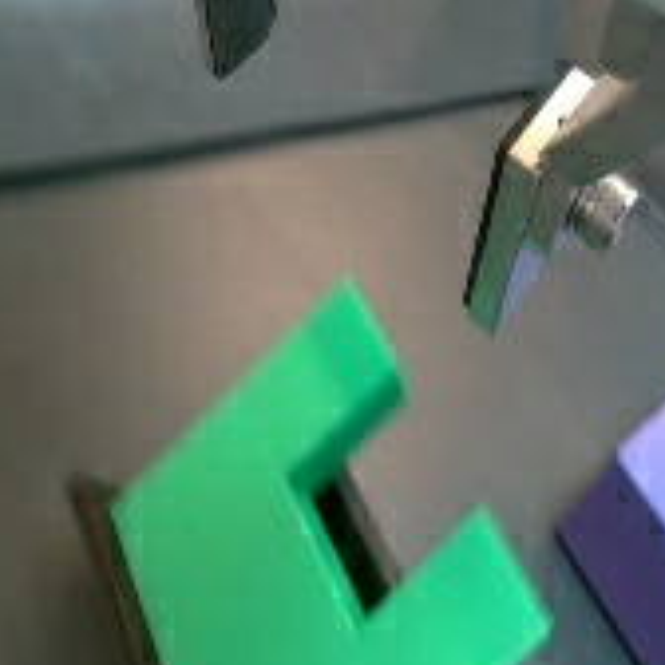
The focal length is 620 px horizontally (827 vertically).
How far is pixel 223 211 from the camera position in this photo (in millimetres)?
344

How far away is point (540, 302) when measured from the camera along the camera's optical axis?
0.40 meters

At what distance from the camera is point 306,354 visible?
204 millimetres

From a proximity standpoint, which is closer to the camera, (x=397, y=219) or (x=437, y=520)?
(x=437, y=520)

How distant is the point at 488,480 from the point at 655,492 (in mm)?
75

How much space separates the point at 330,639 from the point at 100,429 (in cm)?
12.7

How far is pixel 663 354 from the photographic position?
41.8cm

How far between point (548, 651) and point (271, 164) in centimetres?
24.8

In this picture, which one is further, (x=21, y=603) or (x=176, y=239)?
(x=176, y=239)

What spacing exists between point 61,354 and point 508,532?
21.5cm

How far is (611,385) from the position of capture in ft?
1.26

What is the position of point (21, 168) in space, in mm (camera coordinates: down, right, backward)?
(-61, -154, -298)

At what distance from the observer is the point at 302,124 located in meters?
0.40

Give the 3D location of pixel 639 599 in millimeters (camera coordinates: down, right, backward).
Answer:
(88, 135, -278)

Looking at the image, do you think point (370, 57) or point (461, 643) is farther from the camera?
point (370, 57)

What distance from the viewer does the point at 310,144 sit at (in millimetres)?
404

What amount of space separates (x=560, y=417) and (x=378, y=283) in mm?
118

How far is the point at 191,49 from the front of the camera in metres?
0.35

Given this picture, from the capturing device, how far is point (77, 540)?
23.1 centimetres

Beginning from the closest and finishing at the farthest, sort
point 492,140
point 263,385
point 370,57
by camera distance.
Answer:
point 263,385, point 370,57, point 492,140

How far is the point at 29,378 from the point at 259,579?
13.1 cm

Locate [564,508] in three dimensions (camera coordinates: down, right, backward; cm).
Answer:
(6.7, 11.8, -32.1)

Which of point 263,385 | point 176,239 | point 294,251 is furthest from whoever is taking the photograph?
point 294,251
